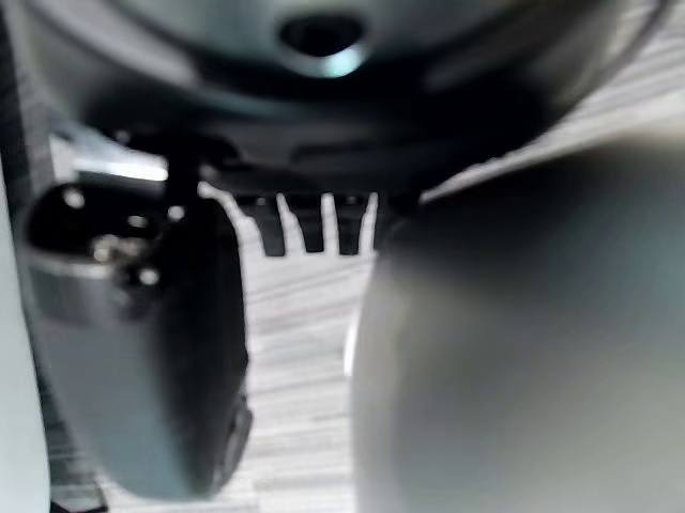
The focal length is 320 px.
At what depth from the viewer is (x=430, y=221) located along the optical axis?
10.2 centimetres

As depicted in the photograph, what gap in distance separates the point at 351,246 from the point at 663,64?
24.16 inches

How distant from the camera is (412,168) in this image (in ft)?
0.209

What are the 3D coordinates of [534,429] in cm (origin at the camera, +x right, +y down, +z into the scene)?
(3.4, 2.8, 5.6)

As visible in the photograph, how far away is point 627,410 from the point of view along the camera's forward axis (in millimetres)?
51

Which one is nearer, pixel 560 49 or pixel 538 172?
pixel 560 49

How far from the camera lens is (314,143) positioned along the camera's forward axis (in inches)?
2.17

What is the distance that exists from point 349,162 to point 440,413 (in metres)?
0.052

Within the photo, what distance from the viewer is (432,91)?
49 mm

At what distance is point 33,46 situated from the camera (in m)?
0.045

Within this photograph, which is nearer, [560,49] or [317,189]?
[560,49]

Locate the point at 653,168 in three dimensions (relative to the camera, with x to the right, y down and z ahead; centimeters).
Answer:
(6.8, -2.2, 7.0)

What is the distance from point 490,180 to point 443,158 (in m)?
0.035

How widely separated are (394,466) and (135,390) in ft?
0.175

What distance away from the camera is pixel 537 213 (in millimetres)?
74

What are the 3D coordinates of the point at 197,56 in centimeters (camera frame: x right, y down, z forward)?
(-1.9, -2.9, 4.4)

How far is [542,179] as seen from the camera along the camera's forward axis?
0.258 feet

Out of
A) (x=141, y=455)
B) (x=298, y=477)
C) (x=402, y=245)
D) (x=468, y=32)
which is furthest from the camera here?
(x=298, y=477)

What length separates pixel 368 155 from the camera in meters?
0.059

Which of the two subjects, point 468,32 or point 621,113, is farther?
point 621,113

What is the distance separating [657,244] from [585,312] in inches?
0.74

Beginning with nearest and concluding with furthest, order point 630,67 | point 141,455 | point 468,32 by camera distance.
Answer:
point 468,32 → point 141,455 → point 630,67

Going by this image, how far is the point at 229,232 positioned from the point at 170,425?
0.129 ft
